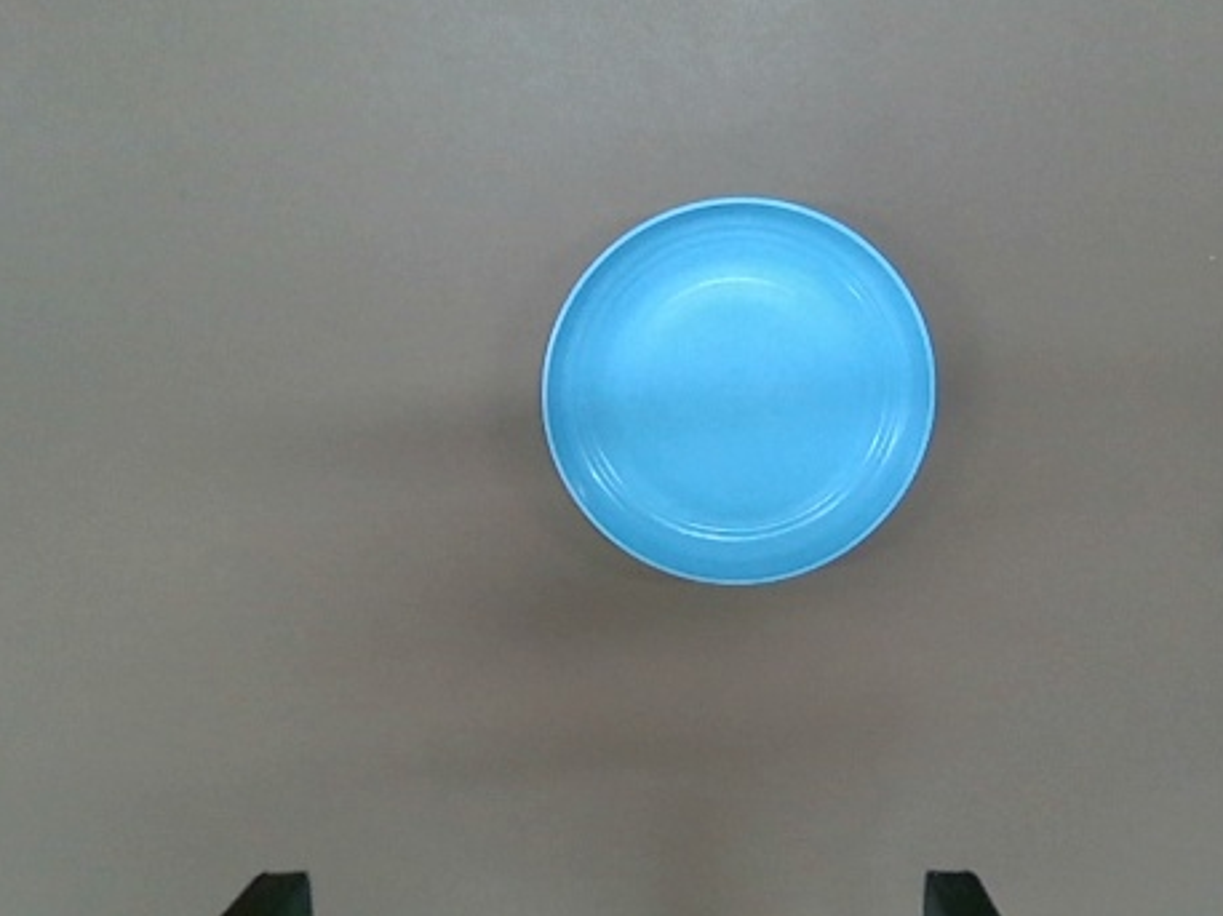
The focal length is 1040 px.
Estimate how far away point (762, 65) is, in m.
0.496
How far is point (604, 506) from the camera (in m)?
0.542
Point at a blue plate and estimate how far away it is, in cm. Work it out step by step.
Position in the image: (741, 356)
Edges: (543, 391), (933, 391)
Apparent span = 933 - 543 = 390 px
True span ≈ 19.6 cm
Distance from the camera = focal length × true span / apparent span = 1040 × 19.6 / 390 = 52.3 cm
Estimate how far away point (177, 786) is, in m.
0.608
